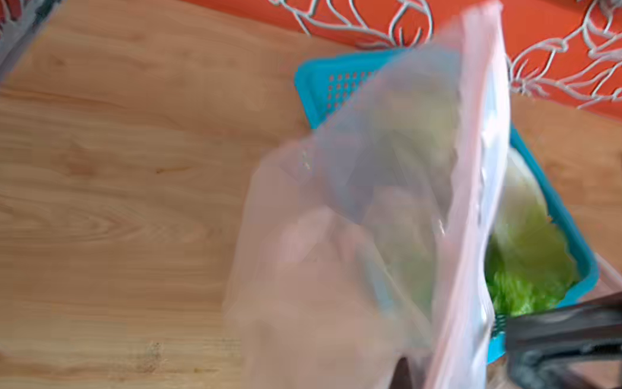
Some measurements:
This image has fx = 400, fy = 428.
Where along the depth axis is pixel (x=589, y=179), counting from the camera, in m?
around 0.591 m
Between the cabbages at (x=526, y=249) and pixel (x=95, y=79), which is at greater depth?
pixel (x=95, y=79)
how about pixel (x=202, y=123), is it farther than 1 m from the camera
no
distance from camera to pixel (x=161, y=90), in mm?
around 549 mm
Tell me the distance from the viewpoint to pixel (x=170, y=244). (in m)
around 0.468 m
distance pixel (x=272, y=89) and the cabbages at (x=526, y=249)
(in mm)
around 384 mm
